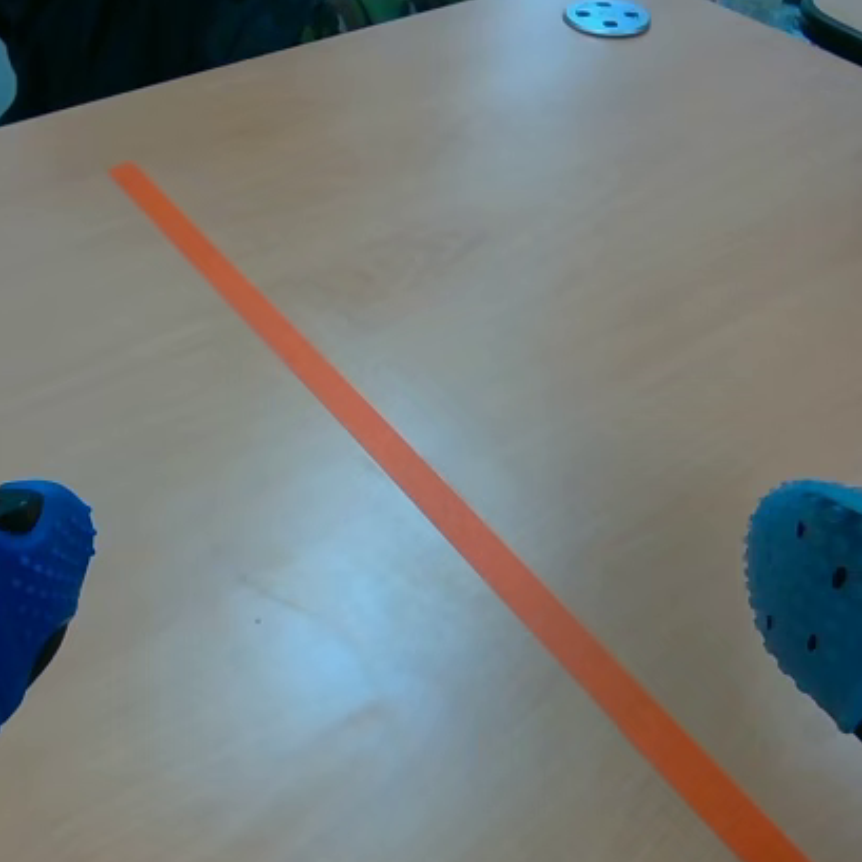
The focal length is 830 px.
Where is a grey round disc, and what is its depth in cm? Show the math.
Pixel: (597, 15)
Edge pixels: (565, 17), (650, 17)
Apparent size = 650 - 565 = 85 px
True size ~ 6.9 cm
Distance = focal length * true size / apparent size = 830 * 6.9 / 85 = 67.4 cm
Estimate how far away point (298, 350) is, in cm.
42.4
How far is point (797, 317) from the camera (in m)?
0.453
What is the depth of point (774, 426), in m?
0.404
